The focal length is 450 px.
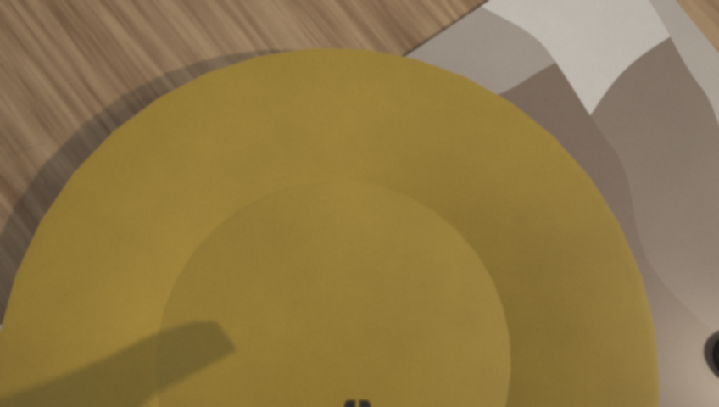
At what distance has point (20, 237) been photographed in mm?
176

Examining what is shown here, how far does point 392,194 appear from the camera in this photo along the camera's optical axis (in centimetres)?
17.6

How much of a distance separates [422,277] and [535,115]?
8.3 centimetres

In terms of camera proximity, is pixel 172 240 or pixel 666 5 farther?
pixel 666 5

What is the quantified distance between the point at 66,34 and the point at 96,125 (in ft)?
0.14

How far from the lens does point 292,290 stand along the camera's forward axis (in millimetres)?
171

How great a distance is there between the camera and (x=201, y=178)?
0.17 meters

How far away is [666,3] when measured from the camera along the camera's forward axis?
195 millimetres

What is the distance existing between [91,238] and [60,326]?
3.2cm

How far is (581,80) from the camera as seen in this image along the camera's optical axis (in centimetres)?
18.9

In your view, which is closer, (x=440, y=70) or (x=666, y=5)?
(x=440, y=70)

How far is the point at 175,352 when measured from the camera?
0.17m

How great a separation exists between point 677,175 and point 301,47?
166 mm

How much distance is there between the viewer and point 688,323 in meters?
0.18

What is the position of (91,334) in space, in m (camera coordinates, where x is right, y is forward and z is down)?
(-0.096, 0.160, 0.047)

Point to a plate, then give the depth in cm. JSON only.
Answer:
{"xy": [329, 253], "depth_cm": 17.3}

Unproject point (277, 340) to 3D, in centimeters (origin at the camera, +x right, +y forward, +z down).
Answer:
(-3.1, 16.8, 5.2)
